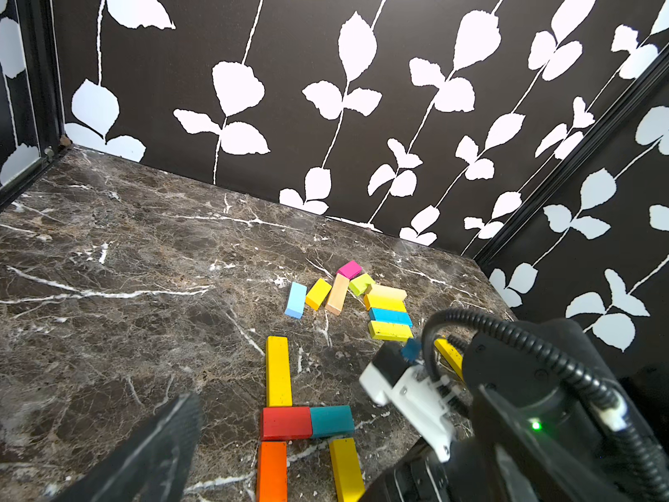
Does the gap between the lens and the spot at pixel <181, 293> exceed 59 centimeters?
No.
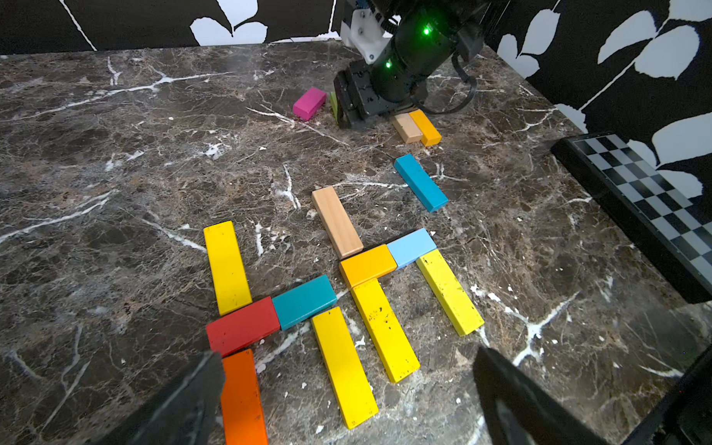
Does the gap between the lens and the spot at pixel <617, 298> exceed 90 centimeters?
No.
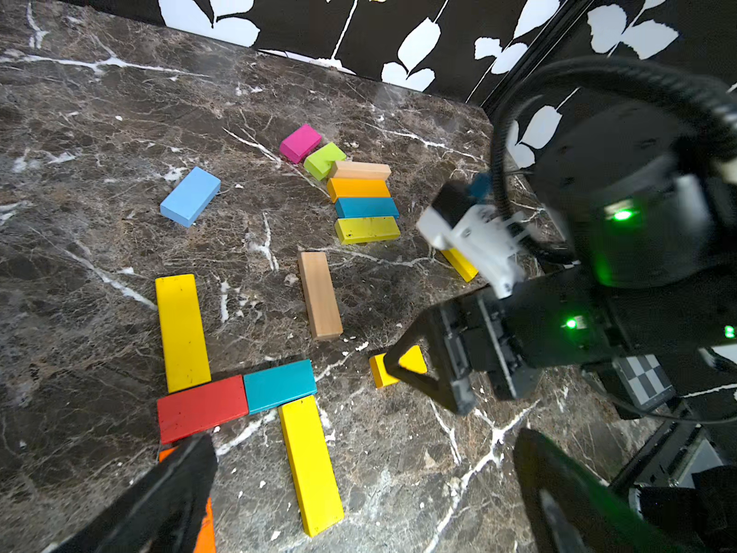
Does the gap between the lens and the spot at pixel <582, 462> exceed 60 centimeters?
No.
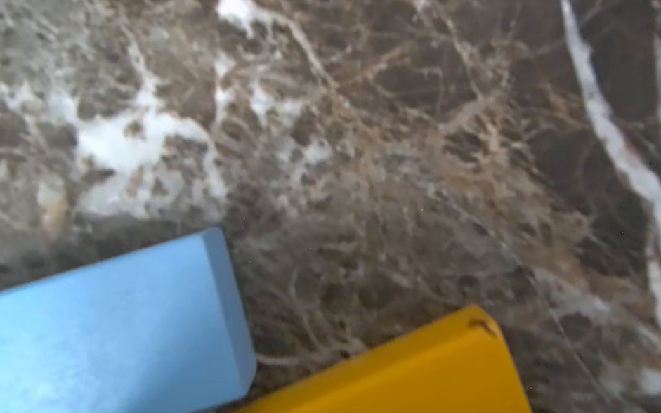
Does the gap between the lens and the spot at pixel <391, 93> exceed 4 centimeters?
Yes.
